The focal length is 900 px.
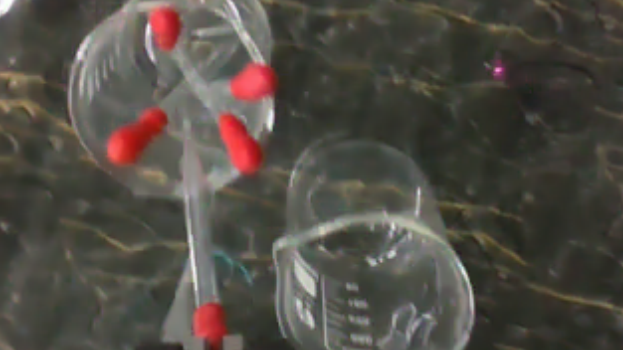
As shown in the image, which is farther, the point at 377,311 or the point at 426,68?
the point at 377,311

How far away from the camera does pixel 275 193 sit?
456mm

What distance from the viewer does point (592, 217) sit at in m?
0.464

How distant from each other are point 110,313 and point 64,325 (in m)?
0.026

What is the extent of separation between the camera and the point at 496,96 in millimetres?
439

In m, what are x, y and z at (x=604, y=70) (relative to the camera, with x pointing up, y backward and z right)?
(0.050, -0.435, 0.137)

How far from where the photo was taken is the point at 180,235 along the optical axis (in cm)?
46.2

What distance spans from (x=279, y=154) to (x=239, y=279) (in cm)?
7.4

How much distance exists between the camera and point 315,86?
434mm

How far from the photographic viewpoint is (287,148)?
44.6cm

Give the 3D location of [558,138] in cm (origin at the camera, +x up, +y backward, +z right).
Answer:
(1.8, -44.7, 11.8)

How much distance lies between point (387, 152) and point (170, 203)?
11.2 centimetres

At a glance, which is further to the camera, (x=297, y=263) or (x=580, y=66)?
(x=297, y=263)

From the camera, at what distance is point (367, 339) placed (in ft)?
1.541

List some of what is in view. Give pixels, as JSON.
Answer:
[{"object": "small glass beaker", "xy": [106, 56]}, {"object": "dropper", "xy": [196, 235]}]

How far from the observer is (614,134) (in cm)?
44.7

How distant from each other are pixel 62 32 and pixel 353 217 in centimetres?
17.1
